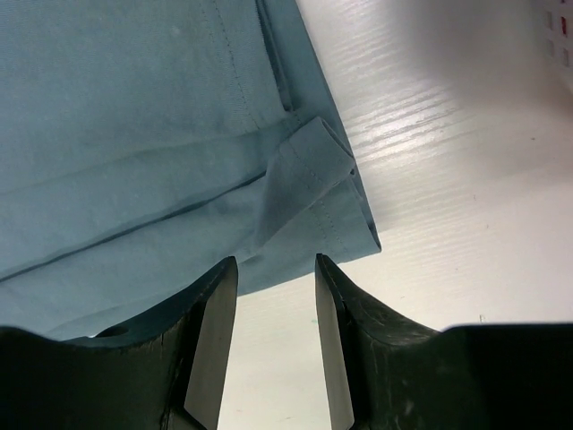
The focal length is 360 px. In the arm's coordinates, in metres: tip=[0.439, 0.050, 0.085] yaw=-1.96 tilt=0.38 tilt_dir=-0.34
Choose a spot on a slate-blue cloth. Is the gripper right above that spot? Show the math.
Slate-blue cloth: pixel (174, 142)
Going straight down, the gripper lands at: (279, 222)
Gap right in the picture ~ -0.050 m
Gap up in the picture ~ 0.039 m
Picture right, in the arm's axes = (cos(yaw), sin(yaw)) = (cos(-1.96), sin(-1.96)) = (-0.379, -0.925)
Picture up, in the arm's axes = (-sin(yaw), cos(yaw)) = (0.925, -0.379)
Move = gap right * picture right + gap up * picture up = -0.050 * (-0.379, -0.925) + 0.039 * (0.925, -0.379) = (0.055, 0.031) m
Goal = tip + move = (0.439, 0.050) + (0.055, 0.031) = (0.494, 0.081) m
Distance to move = sqrt(0.055**2 + 0.031**2) = 0.063 m
Lined up (within 0.02 m)? 0.063 >= 0.02, so no
